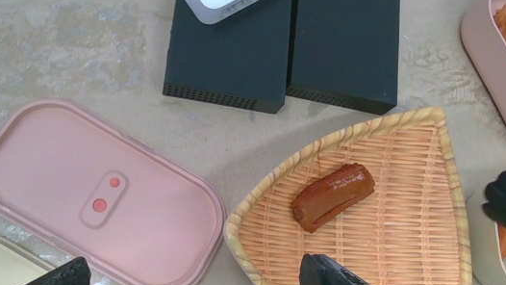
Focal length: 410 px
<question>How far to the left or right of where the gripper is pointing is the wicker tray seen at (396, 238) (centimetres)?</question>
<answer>15.9 cm right.</answer>
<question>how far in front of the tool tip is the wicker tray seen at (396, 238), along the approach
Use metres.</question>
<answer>0.128 m.</answer>
